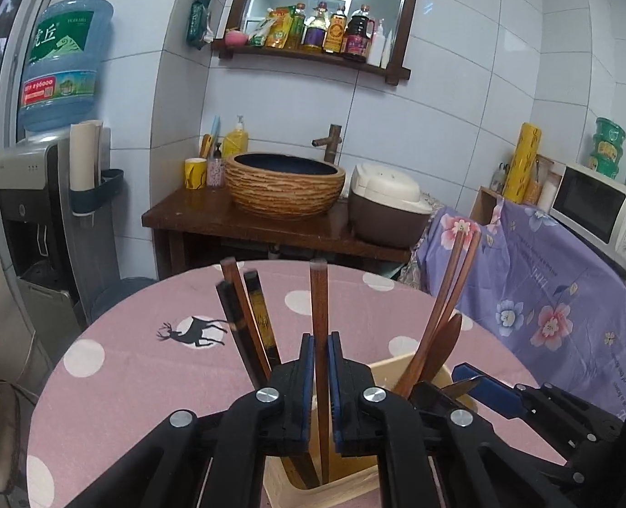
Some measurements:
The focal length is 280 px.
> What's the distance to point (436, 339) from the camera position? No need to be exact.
approximately 7 in
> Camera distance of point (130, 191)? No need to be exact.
approximately 29 in
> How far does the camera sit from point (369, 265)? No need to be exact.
approximately 32 in
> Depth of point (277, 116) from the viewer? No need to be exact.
approximately 40 in
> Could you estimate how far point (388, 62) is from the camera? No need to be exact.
approximately 34 in
